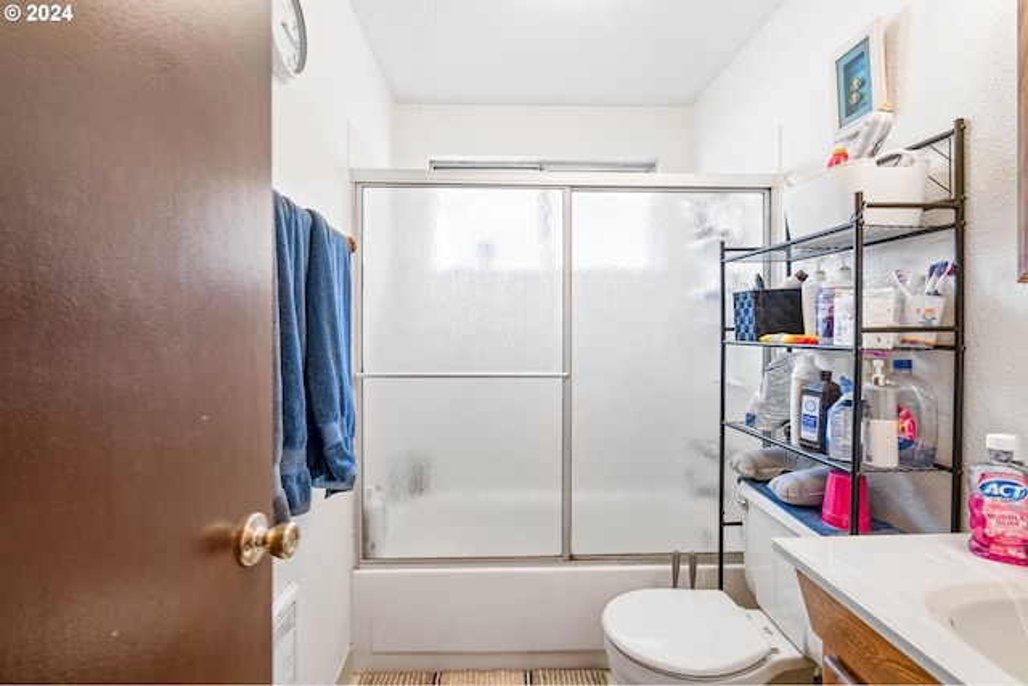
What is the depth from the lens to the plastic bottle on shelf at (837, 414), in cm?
108.3
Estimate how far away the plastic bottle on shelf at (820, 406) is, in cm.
117.7
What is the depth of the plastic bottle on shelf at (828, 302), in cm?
116.5
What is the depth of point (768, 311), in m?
1.438
